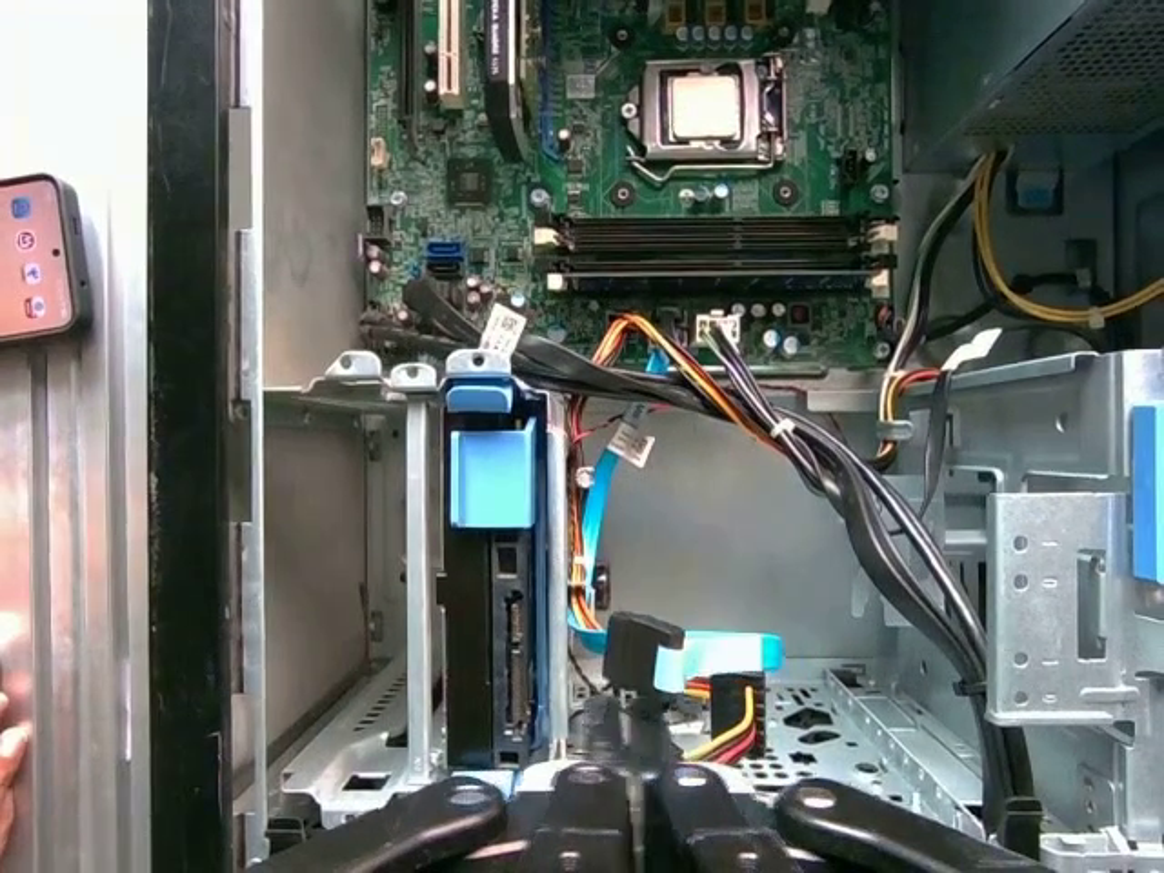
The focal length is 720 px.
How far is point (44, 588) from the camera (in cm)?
35.8
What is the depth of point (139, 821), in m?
0.360
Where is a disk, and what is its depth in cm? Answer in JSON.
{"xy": [493, 602], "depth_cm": 19.8}
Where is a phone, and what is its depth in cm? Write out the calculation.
Location: (35, 255)
Edge pixels: (44, 175), (44, 335)
Size in pixels = 335 − 175 = 160 px
True size ≈ 7.8 cm
Distance = focal length × true size ÷ size in pixels = 720 × 7.8 ÷ 160 = 35.1 cm
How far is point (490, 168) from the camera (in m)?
0.334
